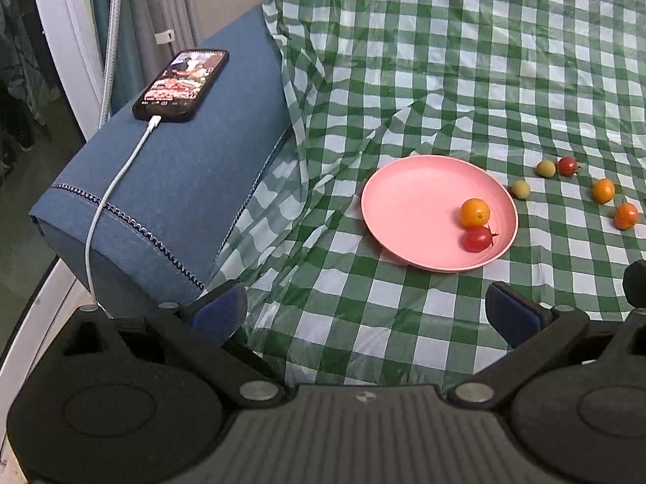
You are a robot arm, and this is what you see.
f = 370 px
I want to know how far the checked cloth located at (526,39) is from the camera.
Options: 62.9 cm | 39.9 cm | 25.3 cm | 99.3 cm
62.9 cm
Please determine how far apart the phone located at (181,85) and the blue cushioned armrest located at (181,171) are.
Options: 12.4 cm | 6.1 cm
12.4 cm
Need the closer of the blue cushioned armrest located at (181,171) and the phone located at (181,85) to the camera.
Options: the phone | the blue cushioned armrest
the blue cushioned armrest
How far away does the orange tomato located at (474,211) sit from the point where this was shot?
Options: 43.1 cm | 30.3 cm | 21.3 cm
43.1 cm
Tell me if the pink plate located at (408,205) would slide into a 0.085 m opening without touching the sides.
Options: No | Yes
No
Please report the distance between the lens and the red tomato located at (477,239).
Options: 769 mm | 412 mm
412 mm
